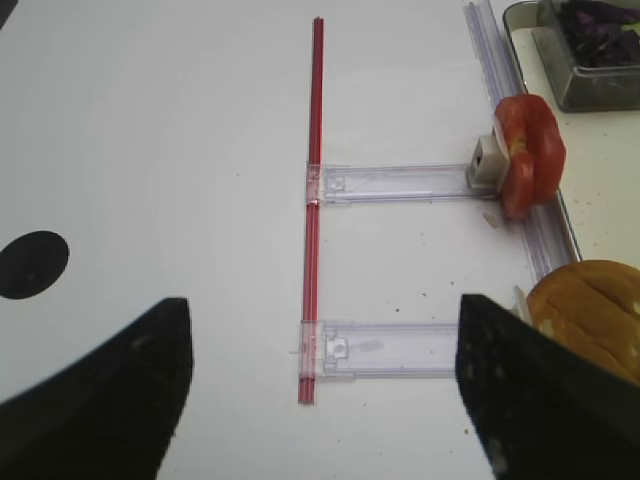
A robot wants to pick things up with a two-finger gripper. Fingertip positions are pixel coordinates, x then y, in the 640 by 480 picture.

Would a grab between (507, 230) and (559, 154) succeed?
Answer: No

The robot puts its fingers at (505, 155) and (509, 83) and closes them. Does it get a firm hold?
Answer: No

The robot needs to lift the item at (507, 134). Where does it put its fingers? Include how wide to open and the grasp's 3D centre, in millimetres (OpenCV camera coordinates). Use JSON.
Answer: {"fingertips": [[453, 150], [575, 162]], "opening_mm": 85, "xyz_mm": [141, -45, 362]}

